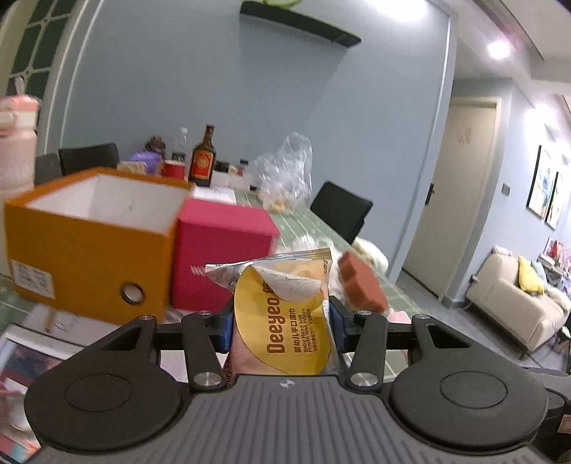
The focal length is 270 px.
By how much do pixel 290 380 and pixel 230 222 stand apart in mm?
248

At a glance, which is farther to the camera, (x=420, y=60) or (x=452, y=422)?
(x=420, y=60)

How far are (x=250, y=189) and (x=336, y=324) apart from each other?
1.080 m

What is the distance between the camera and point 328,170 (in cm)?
130.6

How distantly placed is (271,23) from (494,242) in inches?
101.92

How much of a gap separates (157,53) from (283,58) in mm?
588

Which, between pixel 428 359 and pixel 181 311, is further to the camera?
pixel 181 311

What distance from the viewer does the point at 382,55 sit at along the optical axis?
1134mm

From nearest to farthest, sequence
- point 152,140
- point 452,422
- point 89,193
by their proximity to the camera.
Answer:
1. point 452,422
2. point 89,193
3. point 152,140

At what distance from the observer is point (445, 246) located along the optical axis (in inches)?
91.76

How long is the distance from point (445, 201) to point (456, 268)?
0.714 m

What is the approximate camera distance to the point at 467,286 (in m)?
2.127

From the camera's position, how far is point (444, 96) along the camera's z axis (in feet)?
4.249

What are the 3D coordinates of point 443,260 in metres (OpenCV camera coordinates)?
(1.563, 0.226, 2.338)

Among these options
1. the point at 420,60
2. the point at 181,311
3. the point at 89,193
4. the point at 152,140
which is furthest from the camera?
the point at 420,60

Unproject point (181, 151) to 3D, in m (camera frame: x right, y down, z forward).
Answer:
(-0.442, -0.363, 1.010)

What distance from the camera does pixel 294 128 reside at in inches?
46.63

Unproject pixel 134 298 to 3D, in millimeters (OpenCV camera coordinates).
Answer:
(-150, 59, 227)

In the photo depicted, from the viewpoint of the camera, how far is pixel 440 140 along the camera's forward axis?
55.35 inches

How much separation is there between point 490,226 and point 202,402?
2.690 meters

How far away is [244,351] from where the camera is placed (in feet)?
0.339

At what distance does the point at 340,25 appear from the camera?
3.360 feet

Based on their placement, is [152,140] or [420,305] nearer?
[152,140]
